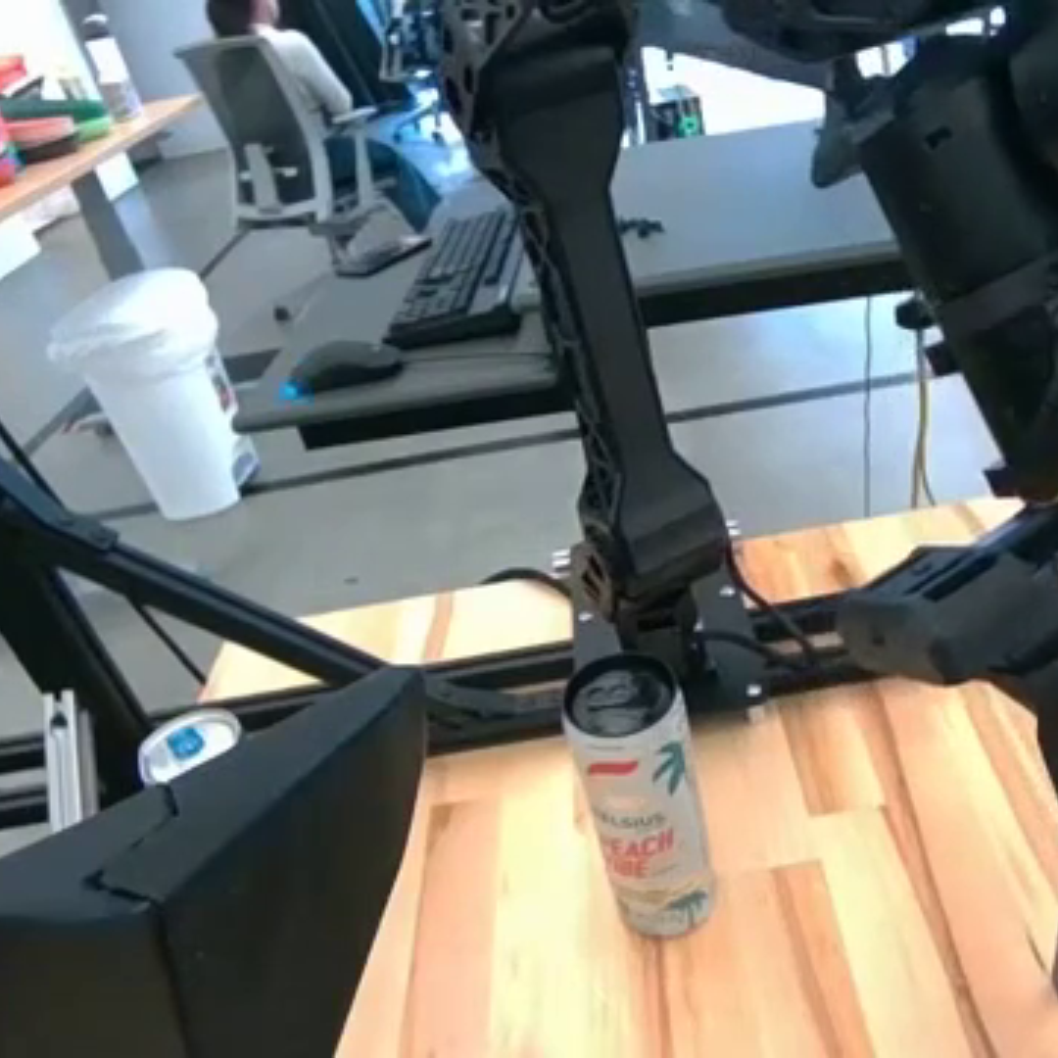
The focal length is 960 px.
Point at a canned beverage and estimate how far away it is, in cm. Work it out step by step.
Location: (624, 706)
Edges: (592, 811), (696, 780)
Size in pixels = √((696 − 592)² + (811 − 780)²) = 109 px
Actual size ≈ 5.1 cm
Depth = focal length × actual size ÷ size in pixels = 960 × 5.1 ÷ 109 = 44.9 cm
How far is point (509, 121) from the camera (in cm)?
43.9
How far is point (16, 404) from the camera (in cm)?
318.9
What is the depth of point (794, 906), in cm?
50.6
